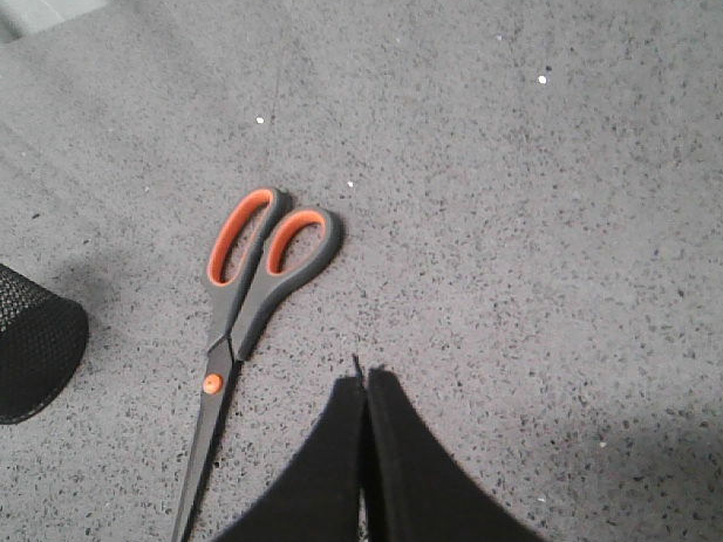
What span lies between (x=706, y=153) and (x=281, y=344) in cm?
21.7

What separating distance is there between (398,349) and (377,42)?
0.229m

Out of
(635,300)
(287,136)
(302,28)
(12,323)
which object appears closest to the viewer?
(635,300)

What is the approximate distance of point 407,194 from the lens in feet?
1.022

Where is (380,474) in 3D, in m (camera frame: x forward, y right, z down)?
(0.083, 0.003, 0.029)

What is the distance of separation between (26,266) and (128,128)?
12.9cm

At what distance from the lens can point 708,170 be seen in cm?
25.0

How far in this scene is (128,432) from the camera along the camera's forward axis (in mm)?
305

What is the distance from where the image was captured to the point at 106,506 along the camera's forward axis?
0.943 ft

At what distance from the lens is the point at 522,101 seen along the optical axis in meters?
0.313

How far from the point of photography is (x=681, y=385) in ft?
0.697

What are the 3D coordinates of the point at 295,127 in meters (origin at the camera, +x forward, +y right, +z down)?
(0.380, -0.043, -0.095)

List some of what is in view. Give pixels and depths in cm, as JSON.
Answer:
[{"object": "scissors", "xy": [243, 297], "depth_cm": 31.0}]

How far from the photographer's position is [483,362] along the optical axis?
24.7 cm

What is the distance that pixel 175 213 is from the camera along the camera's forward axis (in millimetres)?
381

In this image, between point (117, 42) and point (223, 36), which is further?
point (117, 42)

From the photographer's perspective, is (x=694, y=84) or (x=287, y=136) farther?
(x=287, y=136)

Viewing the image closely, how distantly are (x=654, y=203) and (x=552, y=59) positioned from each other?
0.113m
